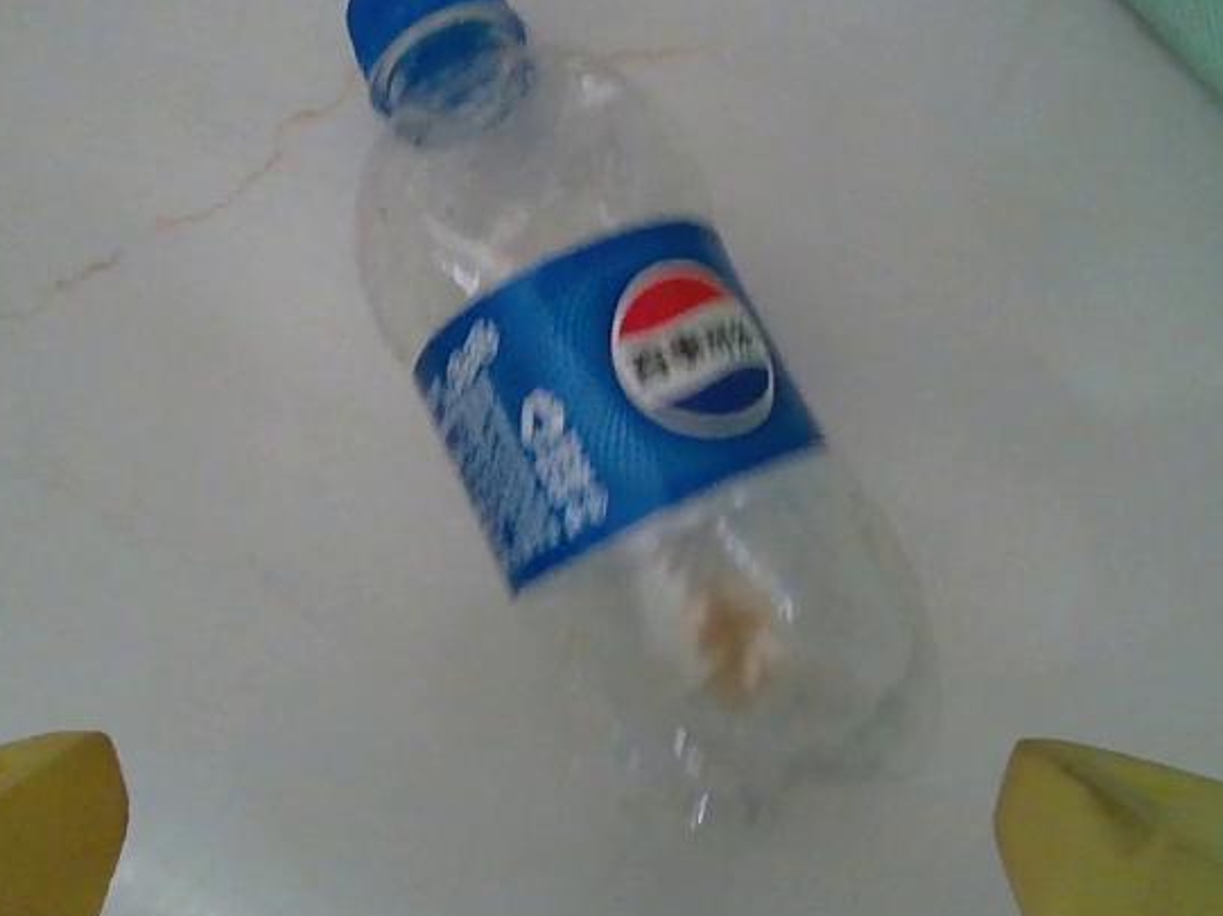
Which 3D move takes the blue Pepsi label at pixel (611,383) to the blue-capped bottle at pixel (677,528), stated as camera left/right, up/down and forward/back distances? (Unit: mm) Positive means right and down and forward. [9, 20, -3]
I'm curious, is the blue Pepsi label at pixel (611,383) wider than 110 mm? Nope
